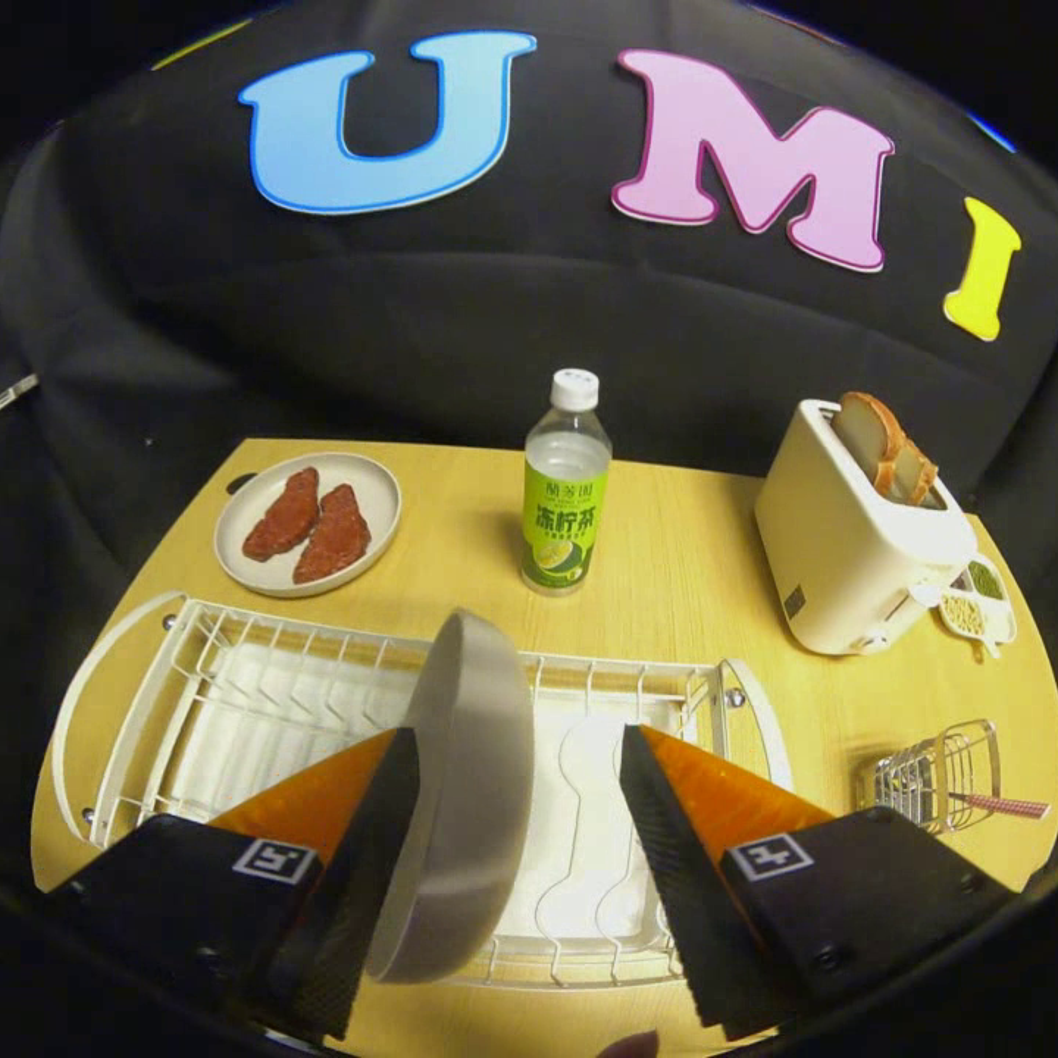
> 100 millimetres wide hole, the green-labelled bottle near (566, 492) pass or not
Yes
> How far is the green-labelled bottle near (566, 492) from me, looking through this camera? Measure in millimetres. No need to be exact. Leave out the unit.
318
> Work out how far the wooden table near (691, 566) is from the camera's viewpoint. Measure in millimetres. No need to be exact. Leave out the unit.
429
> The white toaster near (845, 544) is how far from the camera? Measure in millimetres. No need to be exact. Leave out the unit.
304
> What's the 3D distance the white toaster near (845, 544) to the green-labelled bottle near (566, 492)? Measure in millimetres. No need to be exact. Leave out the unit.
217
